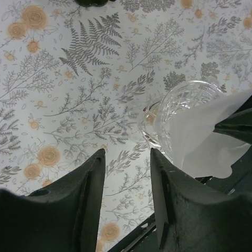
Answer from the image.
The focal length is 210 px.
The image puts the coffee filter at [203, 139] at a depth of 21.1 cm.
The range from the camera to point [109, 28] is 42.5 cm.
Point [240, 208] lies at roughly 3.5 cm from the camera.
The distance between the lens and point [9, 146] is 38.0 cm.
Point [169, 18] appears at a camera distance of 45.9 cm.
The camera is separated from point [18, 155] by 38.3 cm.
